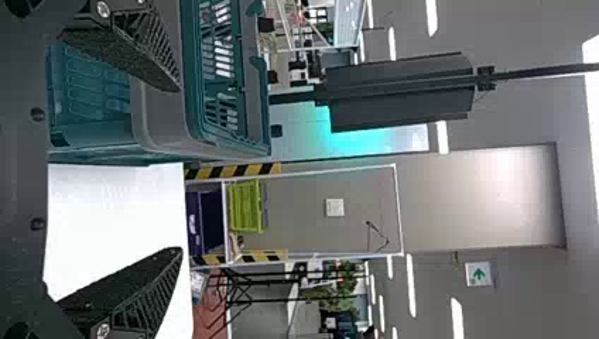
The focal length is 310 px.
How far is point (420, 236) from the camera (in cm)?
214.0
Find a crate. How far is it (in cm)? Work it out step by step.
Location: (243, 192)
Edge pixels: (244, 182), (248, 230)
Span in pixels = sqrt((248 - 244)^2 + (230 - 182)^2) = 48 px
Actual span ≈ 31.0 cm
Distance = focal length * actual span / span in pixels = 310 * 31.0 / 48 = 200.2 cm
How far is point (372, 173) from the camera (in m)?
2.205
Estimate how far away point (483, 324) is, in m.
2.954
